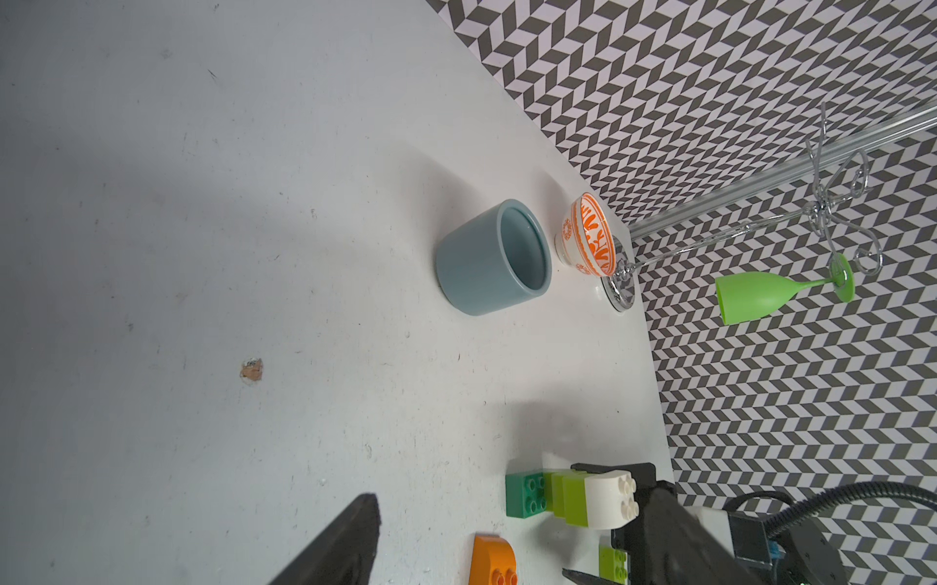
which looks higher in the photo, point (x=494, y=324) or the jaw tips In the photo, point (x=494, y=324) appears higher than the jaw tips.
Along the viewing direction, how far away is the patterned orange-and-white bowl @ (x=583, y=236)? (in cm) Along the camera's viewing axis, the patterned orange-and-white bowl is 42.9 cm out.
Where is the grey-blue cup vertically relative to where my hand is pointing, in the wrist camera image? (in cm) Relative to where the jaws point in the wrist view, the grey-blue cup is 1.4 cm up.
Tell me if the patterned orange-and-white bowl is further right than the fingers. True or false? True.
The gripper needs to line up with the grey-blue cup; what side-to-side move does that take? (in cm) Compared with the fingertips, the grey-blue cup sits off to the side by 0.3 cm to the left.
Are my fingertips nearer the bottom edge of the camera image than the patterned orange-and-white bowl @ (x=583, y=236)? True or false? True.
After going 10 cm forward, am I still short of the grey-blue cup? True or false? True.
